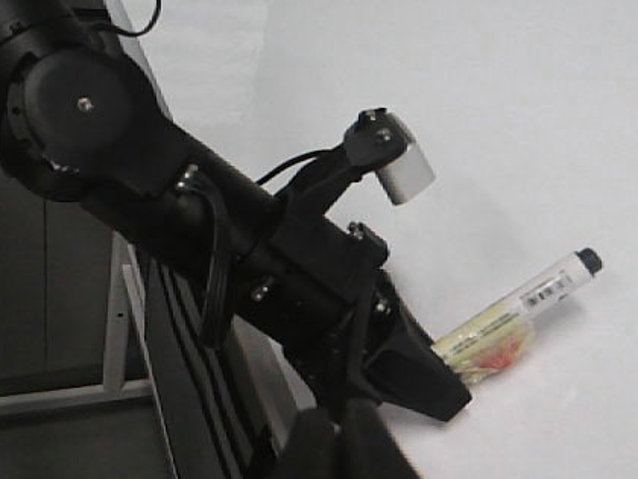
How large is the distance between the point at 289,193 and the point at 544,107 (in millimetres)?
204

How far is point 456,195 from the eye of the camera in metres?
0.46

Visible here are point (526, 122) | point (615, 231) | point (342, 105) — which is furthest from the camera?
point (342, 105)

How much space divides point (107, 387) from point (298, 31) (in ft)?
2.98

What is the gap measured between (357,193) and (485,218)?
0.10 m

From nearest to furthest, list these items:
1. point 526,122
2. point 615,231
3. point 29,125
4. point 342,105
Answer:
point 29,125 → point 615,231 → point 526,122 → point 342,105

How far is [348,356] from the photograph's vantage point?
0.34 meters

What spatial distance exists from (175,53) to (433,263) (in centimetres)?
42.0

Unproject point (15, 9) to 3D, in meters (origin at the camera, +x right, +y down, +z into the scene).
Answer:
(-0.118, -0.089, 0.297)

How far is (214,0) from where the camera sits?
2.517 ft

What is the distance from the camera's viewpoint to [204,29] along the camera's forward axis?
74.6 cm

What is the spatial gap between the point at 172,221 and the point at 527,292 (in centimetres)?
18.1

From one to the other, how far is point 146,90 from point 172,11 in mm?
516

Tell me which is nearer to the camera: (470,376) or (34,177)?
(34,177)

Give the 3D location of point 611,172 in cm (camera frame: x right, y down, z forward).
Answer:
(16.2, -3.7, 41.1)

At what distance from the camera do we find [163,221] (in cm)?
32.1

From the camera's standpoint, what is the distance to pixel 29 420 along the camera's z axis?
4.428 feet

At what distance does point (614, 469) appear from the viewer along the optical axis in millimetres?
331

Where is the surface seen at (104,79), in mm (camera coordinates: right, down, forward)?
(-85, -63, 299)

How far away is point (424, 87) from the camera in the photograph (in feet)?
1.71

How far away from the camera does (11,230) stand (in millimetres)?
1073

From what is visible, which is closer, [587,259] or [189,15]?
[587,259]

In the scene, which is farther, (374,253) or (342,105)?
(342,105)
